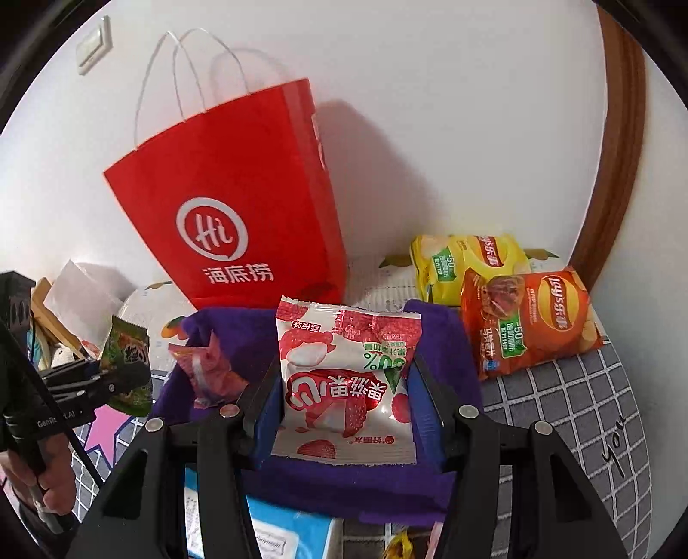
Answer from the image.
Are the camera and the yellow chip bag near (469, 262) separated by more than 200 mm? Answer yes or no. yes
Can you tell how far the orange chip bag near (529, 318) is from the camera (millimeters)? 233
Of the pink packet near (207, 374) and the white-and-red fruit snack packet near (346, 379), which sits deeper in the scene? pink packet
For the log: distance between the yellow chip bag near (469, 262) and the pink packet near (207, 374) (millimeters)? 328
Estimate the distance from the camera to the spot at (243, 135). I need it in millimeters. 172
